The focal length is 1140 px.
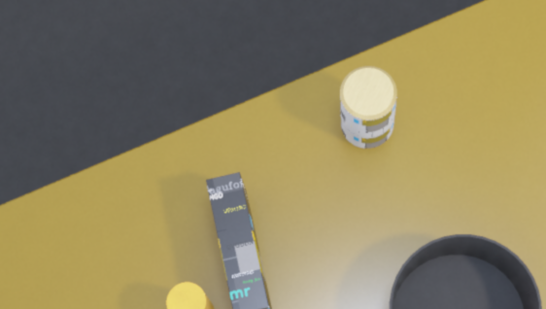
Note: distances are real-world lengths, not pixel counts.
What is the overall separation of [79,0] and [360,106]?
1369 mm

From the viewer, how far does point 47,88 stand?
2483 millimetres

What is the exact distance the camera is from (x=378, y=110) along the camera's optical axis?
130.5cm

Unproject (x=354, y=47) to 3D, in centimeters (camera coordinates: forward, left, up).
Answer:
(246.4, -17.6, 23.3)

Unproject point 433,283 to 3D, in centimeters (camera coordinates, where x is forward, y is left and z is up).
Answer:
(136.3, -19.3, -15.5)

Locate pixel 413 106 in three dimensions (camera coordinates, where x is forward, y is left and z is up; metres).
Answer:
(1.432, -0.177, 0.061)

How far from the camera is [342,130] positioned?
1.419m

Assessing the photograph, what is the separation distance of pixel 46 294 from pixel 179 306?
199 mm

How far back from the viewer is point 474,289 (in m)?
1.357

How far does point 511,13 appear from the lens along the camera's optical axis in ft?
4.787

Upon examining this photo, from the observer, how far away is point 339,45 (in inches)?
97.14

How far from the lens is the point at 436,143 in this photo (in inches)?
55.76

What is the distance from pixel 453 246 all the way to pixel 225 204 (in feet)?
0.887

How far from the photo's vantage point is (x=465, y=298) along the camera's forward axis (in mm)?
1355

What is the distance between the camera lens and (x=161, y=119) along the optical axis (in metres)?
2.446

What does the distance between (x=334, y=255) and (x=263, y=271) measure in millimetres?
89

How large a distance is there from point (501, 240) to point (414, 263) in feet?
0.407
